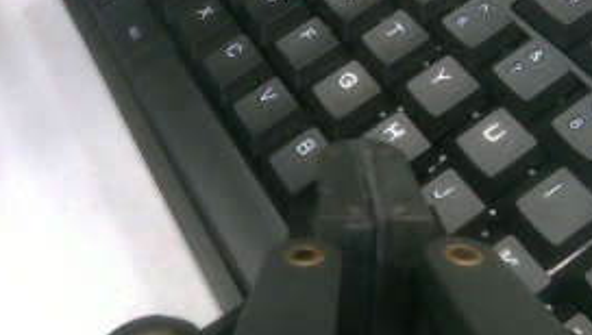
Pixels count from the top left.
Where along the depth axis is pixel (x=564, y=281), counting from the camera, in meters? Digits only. 0.095
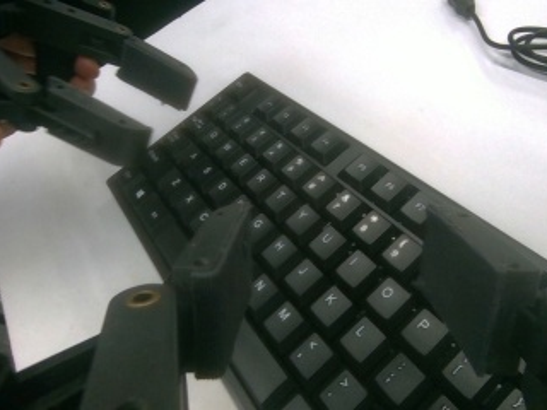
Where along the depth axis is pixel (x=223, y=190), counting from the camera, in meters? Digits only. 0.214
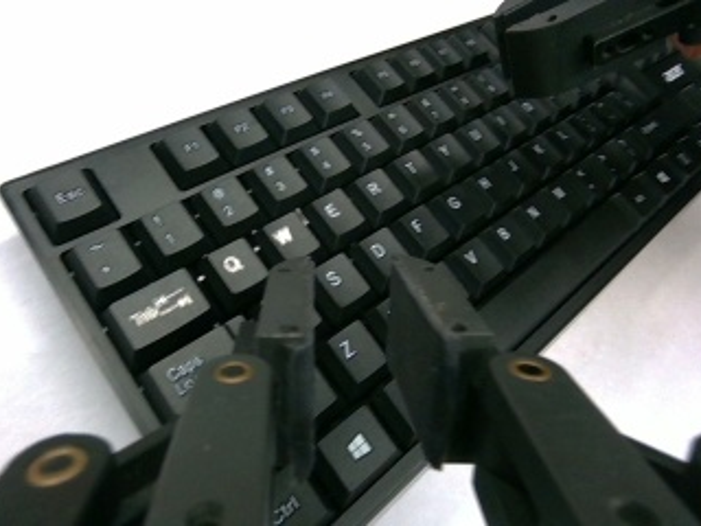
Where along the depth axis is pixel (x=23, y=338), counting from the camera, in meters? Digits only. 0.122
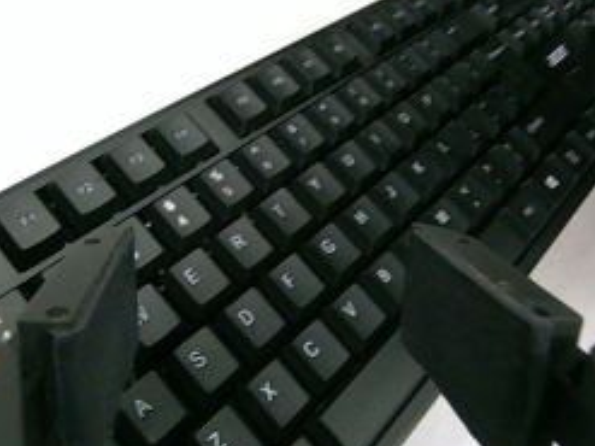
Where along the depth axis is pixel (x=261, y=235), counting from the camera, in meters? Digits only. 0.164
